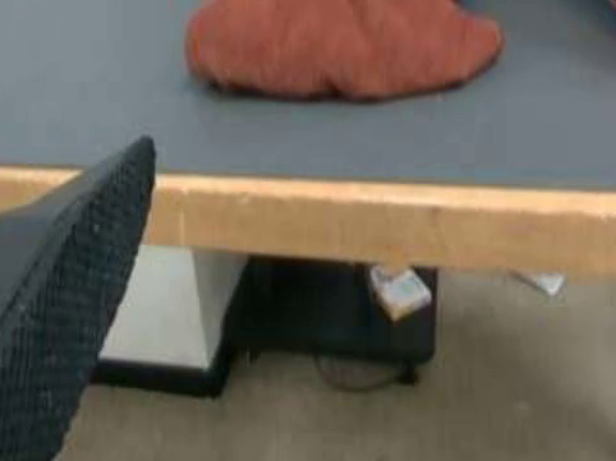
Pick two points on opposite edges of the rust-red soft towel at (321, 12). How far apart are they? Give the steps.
True size ≈ 13.2 cm
Endpoints: (191, 20), (458, 5)
Size in pixels = sqrt((458 - 191)^2 + (20 - 5)^2) = 267 px
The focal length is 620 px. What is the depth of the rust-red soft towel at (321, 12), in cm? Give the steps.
Distance from the camera = focal length * true size / size in pixels = 620 * 13.2 / 267 = 30.7 cm
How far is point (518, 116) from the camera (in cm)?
27.6
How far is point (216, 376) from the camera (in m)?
1.207
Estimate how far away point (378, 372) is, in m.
1.225
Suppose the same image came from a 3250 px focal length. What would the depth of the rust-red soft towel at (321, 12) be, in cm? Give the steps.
Distance from the camera = focal length * true size / size in pixels = 3250 * 13.2 / 267 = 160.7 cm
